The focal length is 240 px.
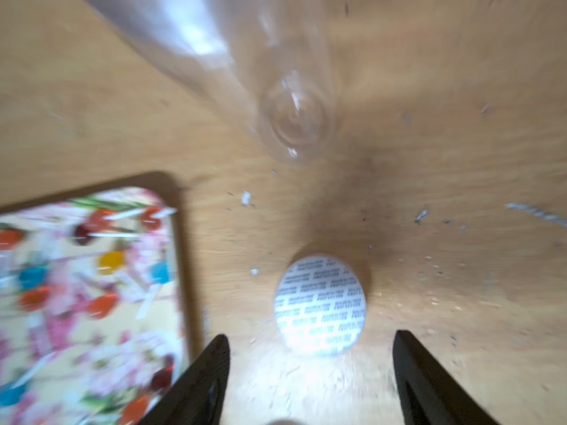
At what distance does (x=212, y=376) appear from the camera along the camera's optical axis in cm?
8.8

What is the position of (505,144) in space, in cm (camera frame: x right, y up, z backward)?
(12.7, 3.6, -12.2)

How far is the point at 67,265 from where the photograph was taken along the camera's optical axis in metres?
0.191

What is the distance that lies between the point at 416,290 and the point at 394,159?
0.074m

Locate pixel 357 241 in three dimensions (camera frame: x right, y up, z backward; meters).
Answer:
(0.046, -0.016, -0.142)

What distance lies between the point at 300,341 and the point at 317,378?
29mm

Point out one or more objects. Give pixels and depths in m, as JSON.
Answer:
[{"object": "tray", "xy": [174, 305], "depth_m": 0.168}]

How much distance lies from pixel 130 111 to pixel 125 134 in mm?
16

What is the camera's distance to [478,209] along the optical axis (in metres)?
0.125

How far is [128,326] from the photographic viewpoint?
17.7 centimetres

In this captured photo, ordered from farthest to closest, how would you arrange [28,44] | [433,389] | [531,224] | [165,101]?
1. [28,44]
2. [165,101]
3. [531,224]
4. [433,389]

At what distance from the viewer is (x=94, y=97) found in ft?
0.642

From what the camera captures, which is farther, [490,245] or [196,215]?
[196,215]

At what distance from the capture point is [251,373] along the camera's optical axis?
0.512 ft

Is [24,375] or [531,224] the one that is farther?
[24,375]

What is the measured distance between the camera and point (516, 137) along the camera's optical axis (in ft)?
0.396

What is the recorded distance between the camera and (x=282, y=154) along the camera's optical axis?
0.155 m

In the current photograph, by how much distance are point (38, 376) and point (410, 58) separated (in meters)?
0.327
